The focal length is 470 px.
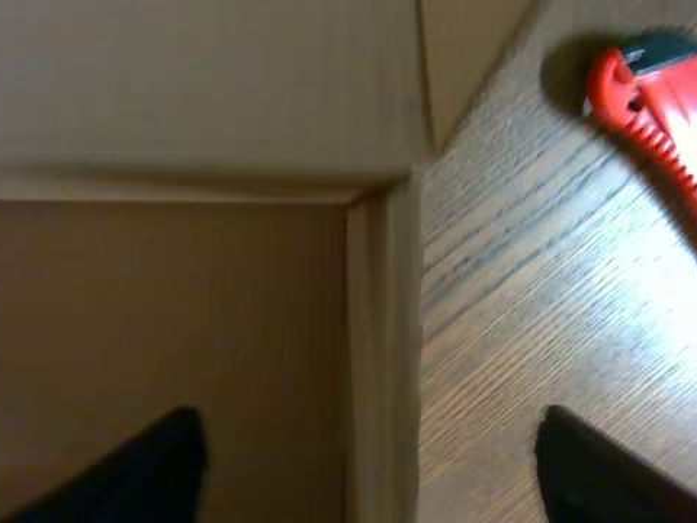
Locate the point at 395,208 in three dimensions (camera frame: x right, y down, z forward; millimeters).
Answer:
(16, -18, 158)

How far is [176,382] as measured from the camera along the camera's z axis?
165 millimetres

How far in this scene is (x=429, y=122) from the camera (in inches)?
6.08

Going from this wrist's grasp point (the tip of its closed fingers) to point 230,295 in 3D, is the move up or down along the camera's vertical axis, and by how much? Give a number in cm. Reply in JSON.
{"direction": "up", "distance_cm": 2.2}

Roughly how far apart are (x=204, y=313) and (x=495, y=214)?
0.344 feet

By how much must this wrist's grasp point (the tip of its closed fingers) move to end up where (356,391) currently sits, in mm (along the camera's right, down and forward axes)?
(-2, 12, 73)

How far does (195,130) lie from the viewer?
6.01 inches

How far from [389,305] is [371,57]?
8.2cm

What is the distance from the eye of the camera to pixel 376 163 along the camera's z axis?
0.511 feet

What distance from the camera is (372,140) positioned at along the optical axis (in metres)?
0.15

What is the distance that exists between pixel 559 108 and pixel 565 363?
3.61 inches

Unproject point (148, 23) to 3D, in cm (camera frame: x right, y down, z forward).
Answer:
(-6.1, -7.3, 14.7)

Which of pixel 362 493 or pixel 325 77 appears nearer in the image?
pixel 325 77

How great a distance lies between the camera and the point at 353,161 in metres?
0.15

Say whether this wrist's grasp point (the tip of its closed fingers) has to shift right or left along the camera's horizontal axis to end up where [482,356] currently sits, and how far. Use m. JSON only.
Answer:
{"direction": "right", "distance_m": 0.044}

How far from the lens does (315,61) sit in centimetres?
15.0

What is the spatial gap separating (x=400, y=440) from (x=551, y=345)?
2.59 inches

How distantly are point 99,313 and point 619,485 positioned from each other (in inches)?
6.14

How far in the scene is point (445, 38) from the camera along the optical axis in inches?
5.92

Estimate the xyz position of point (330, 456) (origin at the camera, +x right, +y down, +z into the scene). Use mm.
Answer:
(-6, 71, 172)

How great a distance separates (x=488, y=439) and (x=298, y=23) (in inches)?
6.26

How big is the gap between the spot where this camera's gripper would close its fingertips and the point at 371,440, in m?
0.08

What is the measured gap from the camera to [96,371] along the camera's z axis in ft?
0.54

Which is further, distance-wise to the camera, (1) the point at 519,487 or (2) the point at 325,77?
(1) the point at 519,487

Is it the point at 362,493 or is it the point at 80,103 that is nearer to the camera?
the point at 80,103
